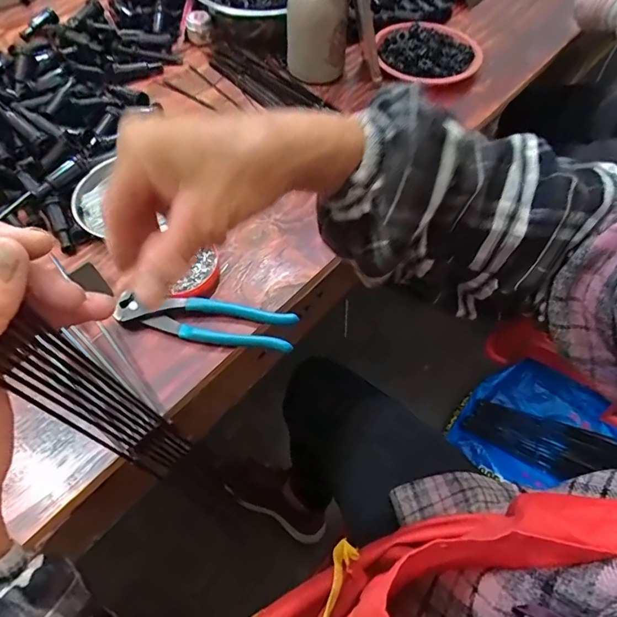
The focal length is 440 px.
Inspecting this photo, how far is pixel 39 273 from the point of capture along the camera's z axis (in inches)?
7.84

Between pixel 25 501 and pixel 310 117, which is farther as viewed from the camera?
pixel 25 501

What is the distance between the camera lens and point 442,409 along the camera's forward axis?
1333 millimetres

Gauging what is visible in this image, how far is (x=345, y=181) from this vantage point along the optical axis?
9.76 inches

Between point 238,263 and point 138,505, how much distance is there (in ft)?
2.688

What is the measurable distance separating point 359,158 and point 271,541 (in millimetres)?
1057

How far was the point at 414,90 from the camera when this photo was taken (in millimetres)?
226

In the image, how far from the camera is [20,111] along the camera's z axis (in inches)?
20.29

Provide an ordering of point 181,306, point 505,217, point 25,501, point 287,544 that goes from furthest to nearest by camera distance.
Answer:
point 287,544, point 181,306, point 25,501, point 505,217

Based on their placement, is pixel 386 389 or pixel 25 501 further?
pixel 386 389

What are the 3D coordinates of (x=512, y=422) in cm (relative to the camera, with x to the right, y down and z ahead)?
(52.2, 29.1, 113.2)

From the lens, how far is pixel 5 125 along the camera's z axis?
512mm

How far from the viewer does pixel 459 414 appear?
3.743 ft

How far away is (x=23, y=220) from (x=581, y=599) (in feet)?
1.831

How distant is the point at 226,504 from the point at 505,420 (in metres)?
0.732

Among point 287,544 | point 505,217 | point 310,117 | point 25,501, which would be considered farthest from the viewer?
point 287,544

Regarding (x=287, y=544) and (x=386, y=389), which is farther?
(x=386, y=389)

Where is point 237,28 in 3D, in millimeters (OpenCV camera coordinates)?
(-109, -427, 676)

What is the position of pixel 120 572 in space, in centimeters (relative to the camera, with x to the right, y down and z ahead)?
(-40.9, 57.3, 96.1)

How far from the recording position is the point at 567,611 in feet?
0.557

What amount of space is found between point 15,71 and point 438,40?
0.607 m

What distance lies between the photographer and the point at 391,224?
0.792 feet

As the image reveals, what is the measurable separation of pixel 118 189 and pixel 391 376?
1192 millimetres
